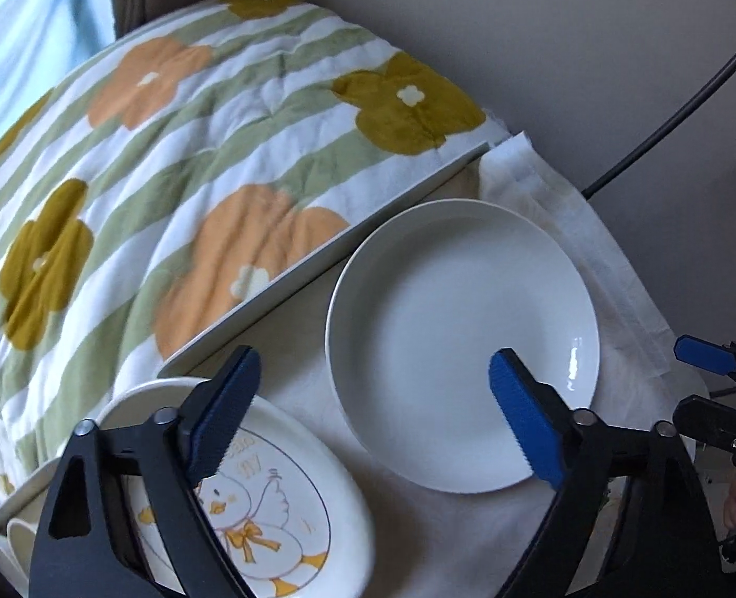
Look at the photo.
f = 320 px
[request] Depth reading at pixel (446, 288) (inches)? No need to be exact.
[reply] 8 inches
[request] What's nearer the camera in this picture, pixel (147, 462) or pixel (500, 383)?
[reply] pixel (147, 462)
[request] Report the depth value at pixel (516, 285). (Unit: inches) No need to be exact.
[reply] 8 inches
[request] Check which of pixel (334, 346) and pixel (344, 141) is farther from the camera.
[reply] pixel (344, 141)
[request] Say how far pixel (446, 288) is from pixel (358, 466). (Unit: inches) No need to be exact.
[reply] 5 inches
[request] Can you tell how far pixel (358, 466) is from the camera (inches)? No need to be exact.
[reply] 7 inches
